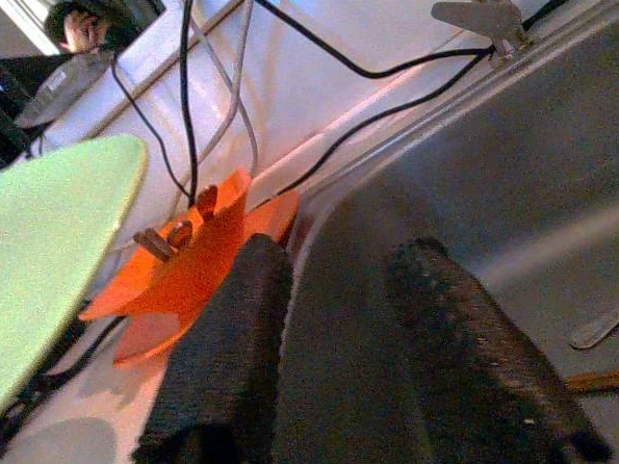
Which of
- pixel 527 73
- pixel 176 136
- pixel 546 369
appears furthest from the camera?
pixel 176 136

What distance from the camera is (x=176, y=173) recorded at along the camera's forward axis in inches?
20.75

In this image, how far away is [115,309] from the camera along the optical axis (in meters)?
0.340

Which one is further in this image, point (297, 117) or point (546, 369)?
point (297, 117)

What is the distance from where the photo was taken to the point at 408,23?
428 millimetres

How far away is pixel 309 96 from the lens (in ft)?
1.557

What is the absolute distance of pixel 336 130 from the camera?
0.486 meters

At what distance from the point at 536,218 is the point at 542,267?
1.91 inches

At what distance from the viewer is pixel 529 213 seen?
1.319 ft

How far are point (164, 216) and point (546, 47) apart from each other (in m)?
0.475

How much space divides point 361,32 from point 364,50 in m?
0.018

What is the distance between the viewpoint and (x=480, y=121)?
37.2 centimetres

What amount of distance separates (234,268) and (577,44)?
0.379 metres

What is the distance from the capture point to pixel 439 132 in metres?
0.381

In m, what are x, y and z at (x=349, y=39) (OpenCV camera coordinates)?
(0.042, -0.207, 0.440)

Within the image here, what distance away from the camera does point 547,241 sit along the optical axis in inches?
15.97

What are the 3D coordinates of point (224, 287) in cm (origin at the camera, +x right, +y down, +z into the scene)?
(-1.6, 1.0, 8.0)

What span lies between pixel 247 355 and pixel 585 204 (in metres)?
0.427

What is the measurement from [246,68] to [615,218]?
0.402 metres

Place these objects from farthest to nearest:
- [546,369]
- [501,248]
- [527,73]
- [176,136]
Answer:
[176,136], [501,248], [527,73], [546,369]

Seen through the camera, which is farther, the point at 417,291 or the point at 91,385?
the point at 91,385

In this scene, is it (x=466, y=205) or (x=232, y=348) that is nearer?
(x=232, y=348)

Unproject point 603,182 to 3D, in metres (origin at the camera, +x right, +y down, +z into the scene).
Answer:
(0.272, -0.046, 0.379)
